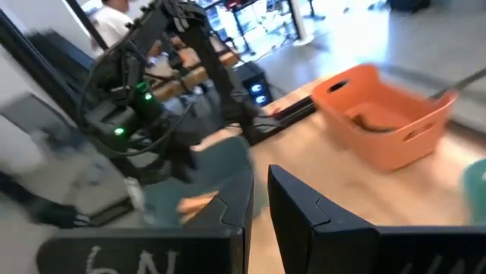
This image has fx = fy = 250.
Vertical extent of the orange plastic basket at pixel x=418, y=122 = 0.118 m
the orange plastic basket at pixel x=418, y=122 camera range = 0.425 m
